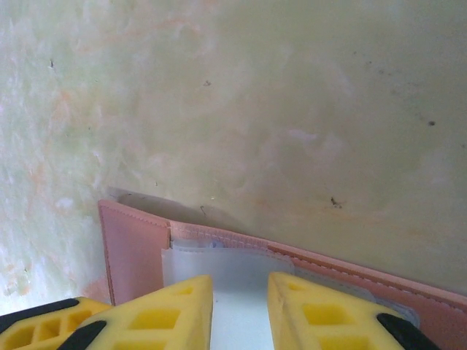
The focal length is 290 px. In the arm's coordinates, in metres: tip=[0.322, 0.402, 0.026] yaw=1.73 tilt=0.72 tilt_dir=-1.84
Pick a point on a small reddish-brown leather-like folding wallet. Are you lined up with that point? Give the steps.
Small reddish-brown leather-like folding wallet: at (136, 235)
Spot straight below the gripper: (253, 277)
Error right in the image ≈ -0.065 m
Error up in the image ≈ 0.002 m
Image right, in the arm's axes = (cos(yaw), sin(yaw)) = (cos(1.73), sin(1.73)) = (-0.159, 0.987)
Image up, in the arm's axes = (-sin(yaw), cos(yaw)) = (-0.987, -0.159)
Move = error right × image right + error up × image up = -0.065 × (-0.159, 0.987) + 0.002 × (-0.987, -0.159) = (0.008, -0.064) m
Goal = tip + move = (0.322, 0.402) + (0.008, -0.064) = (0.330, 0.338) m
Length of the move = √(0.008² + (-0.064)²) = 0.064 m
Lined up (within 0.02 m)? 0.064 ≥ 0.02, so no
